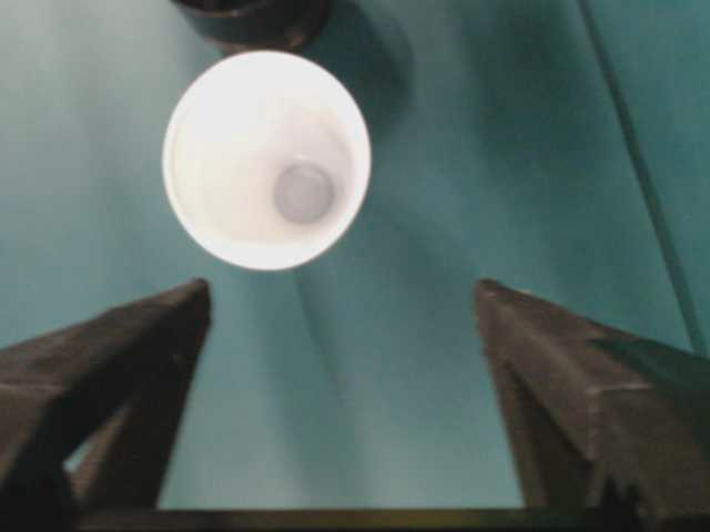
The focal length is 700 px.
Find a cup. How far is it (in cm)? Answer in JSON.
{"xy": [267, 161], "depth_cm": 32.1}
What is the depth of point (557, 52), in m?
0.328
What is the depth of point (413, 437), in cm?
32.2
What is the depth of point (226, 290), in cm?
33.5
